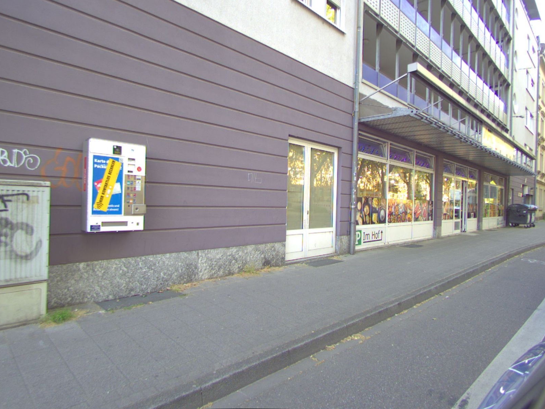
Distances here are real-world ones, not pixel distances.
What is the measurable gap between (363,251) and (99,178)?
6679 millimetres

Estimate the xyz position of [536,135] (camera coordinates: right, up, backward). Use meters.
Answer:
(22.13, 5.58, -30.05)

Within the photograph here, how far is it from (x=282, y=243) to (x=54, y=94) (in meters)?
4.34

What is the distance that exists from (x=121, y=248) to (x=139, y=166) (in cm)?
104

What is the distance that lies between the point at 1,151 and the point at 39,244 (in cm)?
100

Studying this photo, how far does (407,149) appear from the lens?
11641 millimetres

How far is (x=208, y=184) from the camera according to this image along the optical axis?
17.1 ft

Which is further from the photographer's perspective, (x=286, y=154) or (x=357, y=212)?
(x=357, y=212)

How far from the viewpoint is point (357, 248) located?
340 inches

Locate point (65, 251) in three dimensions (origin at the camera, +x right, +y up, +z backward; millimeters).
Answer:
(-2356, -511, -3705)

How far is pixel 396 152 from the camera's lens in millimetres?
12129

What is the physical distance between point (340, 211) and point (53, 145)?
20.0ft

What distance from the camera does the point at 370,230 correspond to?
9373 millimetres

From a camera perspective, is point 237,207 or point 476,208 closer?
point 237,207

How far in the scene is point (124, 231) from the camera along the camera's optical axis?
13.8 feet

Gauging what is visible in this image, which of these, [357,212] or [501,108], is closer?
[357,212]

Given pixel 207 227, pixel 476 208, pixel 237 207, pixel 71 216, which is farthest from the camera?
pixel 476 208

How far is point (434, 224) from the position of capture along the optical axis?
12.9 m

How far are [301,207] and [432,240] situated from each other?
669 cm

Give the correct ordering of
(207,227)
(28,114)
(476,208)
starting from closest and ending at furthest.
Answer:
(28,114), (207,227), (476,208)

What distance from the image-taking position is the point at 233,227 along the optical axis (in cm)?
557

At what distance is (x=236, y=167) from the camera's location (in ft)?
18.3

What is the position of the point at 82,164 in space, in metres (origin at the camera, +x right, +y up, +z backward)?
(-2.23, 0.45, -3.81)
